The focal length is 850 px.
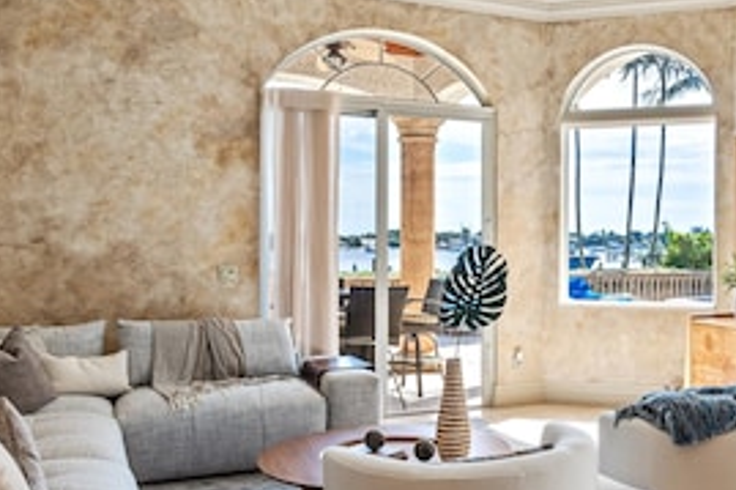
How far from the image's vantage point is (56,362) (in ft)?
17.0

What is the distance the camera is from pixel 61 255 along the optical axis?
576 cm

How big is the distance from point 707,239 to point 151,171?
4.02 meters

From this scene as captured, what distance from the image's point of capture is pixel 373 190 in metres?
6.54

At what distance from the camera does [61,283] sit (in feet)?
18.9

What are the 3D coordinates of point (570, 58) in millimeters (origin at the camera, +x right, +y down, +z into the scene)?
(1637, -1495, 6678)

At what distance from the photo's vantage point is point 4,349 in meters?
5.08

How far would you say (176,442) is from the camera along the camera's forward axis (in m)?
4.92

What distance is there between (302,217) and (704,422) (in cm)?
412

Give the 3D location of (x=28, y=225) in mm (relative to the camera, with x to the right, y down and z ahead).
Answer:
(-1975, -109, 5703)

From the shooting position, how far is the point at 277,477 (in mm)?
3701

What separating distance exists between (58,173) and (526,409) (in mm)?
3641

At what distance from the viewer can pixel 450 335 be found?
22.7 ft

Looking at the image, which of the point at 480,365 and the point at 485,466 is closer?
the point at 485,466

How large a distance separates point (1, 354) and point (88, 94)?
1.75 meters

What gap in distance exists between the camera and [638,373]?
6460 mm

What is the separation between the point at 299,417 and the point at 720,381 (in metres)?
2.74

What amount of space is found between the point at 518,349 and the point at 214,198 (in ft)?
8.47

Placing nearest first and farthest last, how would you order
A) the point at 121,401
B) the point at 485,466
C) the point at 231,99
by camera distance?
the point at 485,466
the point at 121,401
the point at 231,99

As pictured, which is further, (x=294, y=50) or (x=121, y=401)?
(x=294, y=50)

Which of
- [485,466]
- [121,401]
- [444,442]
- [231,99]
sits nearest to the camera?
[485,466]

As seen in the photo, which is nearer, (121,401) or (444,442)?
(444,442)

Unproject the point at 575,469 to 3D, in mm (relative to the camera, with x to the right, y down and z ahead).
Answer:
(608, 656, 2402)
